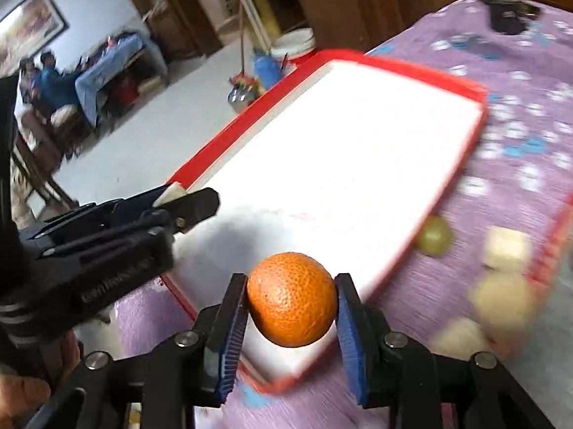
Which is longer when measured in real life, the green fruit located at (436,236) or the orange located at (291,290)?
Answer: orange
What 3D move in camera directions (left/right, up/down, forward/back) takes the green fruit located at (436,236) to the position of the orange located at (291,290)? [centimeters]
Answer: 8.9 to the left / 1.2 down / 6.4 back
